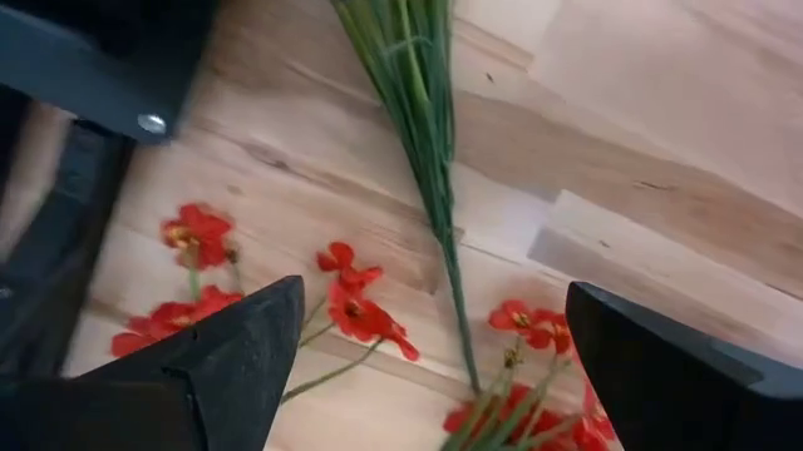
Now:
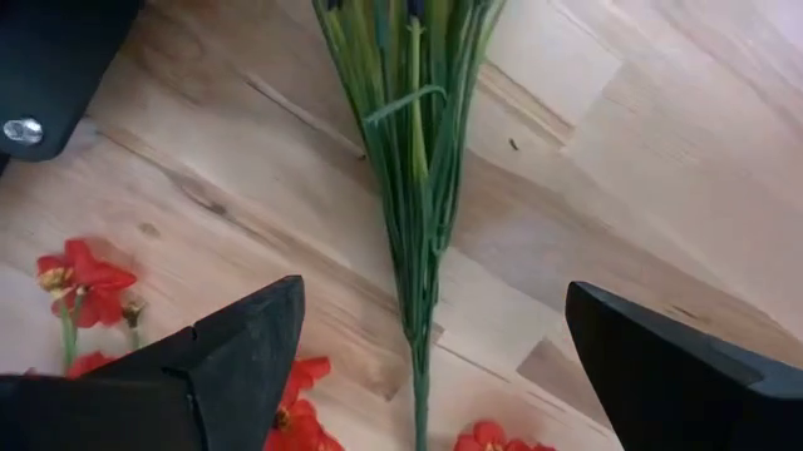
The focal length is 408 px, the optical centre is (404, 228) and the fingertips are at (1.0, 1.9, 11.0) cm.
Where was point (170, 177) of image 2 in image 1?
[243, 147]
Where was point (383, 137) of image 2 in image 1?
[390, 80]
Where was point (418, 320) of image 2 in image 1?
[442, 222]
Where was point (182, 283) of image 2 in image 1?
[263, 226]
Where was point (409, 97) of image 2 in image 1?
[404, 42]
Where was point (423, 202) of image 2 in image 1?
[428, 123]
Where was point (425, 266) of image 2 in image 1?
[440, 175]
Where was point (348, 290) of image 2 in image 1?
[387, 211]
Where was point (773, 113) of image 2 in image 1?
[691, 16]
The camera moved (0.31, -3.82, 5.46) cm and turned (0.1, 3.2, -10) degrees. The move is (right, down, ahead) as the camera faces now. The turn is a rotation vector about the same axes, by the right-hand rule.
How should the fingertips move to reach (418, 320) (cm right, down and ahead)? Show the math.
Same point in image 1: (442, 222)
Lens distortion: small
Without the rotation = (442, 222) rotated by (-0.1, -3.2, 10) degrees = (420, 227)
Disparity in y = 227 - 320 = -93 px
Pixels from centre = 227 - 228 = -1 px
Depth = (focal length · move down - pixels from centre · move ahead) / disparity = (408 · (-3.82) - (-1) · 5.46) / (-93) = (-1558.56 - (-5.46)) / (-93) = -1553.1 / (-93) = 16.7 cm
Right of the camera = (x - centre x) · depth / focal length = (418 - 404) · 16.7 / 408 = 0.6 cm
Down from the camera = (y - centre y) · depth / focal length = (320 - 228) · 16.7 / 408 = 3.8 cm
From the fingertips = (right, down, depth) - fingertips = (0.6, 3.8, 16.7) - (1.0, 1.9, 11.0) = (-0.4, 1.9, 5.7) cm
Between the fingers? no
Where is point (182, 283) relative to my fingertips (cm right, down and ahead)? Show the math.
Same point in image 1: (263, 226)
Lens distortion: small
Without the rotation = (263, 226) rotated by (-0.1, -3.2, 10) degrees = (240, 200)
Disparity in y = 200 - 283 = -83 px
Pixels from centre = 200 - 228 = -28 px
Depth = (focal length · move down - pixels from centre · move ahead) / disparity = (408 · (-3.82) - (-28) · 5.46) / (-83) = (-1558.56 - (-152.88)) / (-83) = -1405.68 / (-83) = 16.9 cm
Right of the camera = (x - centre x) · depth / focal length = (182 - 404) · 16.9 / 408 = -9.2 cm
Down from the camera = (y - centre y) · depth / focal length = (283 - 228) · 16.9 / 408 = 2.3 cm
From the fingertips = (right, down, depth) - fingertips = (-9.2, 2.3, 16.9) - (1.0, 1.9, 11.0) = (-10.2, 0.4, 5.9) cm
Between the fingers? no
